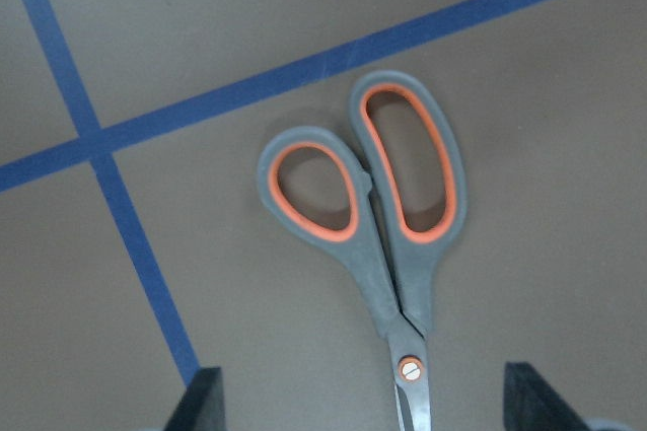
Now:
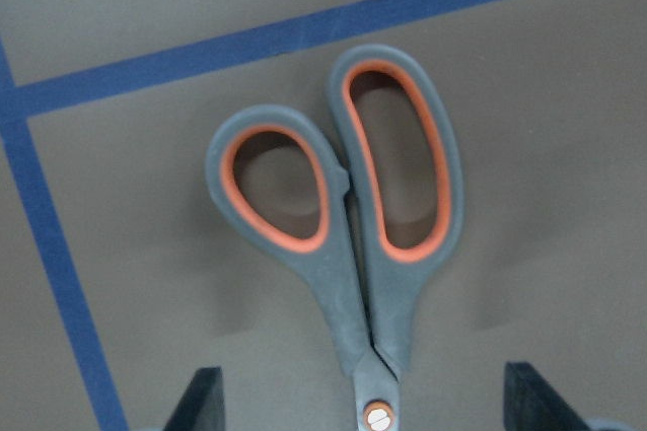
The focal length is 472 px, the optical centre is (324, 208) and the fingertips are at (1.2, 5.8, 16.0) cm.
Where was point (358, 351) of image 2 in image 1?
[389, 317]
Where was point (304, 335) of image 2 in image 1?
[345, 307]
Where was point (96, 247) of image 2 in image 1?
[174, 250]
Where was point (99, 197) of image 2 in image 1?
[174, 210]
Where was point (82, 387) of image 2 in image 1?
[172, 361]
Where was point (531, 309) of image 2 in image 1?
[531, 275]
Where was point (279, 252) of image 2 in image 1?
[319, 242]
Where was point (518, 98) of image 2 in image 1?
[507, 101]
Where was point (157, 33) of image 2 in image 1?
[208, 76]
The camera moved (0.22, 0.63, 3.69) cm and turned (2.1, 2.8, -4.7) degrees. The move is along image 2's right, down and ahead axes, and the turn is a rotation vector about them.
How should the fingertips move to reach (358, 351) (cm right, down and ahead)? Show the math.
In image 1: (389, 317)
Lens distortion: small
Corrected for the turn = (389, 317) rotated by (-2.1, -2.8, 4.7) degrees = (356, 339)
Parallax in y = 339 − 351 = -12 px
Pixels from centre = 339 − 208 = 131 px
Depth = (focal length × move down − pixels from centre × move ahead) ÷ parallax = (472 × 0.63 − 131 × 3.69) ÷ (-12) = (297.36 − 483.39) ÷ (-12) = -186.03 ÷ (-12) = 15.5 cm
Right of the camera = (x − centre x) × depth ÷ focal length = (358 − 324) × 15.5 ÷ 472 = 1.1 cm
Down from the camera = (y − centre y) × depth ÷ focal length = (351 − 208) × 15.5 ÷ 472 = 4.7 cm
Offset = (right, down, depth) − fingertips = (1.1, 4.7, 15.5) − (1.2, 5.8, 16.0) = (-0.1, -1.1, -0.5) cm
Between the fingers? maybe
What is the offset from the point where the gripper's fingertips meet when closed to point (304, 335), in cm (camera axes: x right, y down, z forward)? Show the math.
In image 1: (345, 307)
Lens distortion: small
Corrected for the turn = (345, 307) rotated by (-2.1, -2.8, 4.7) degrees = (313, 326)
Parallax in x = 313 − 304 = 9 px, too small to triangulate
Depth ≈ 16.5 cm
Right of the camera = (x − centre x) × depth ÷ focal length = (304 − 324) × 16.5 ÷ 472 = -0.7 cm
Down from the camera = (y − centre y) × depth ÷ focal length = (335 − 208) × 16.5 ÷ 472 = 4.4 cm
Offset = (right, down, depth) − fingertips = (-0.7, 4.4, 16.5) − (1.2, 5.8, 16.0) = (-1.9, -1.4, 0.5) cm
Between the fingers? maybe
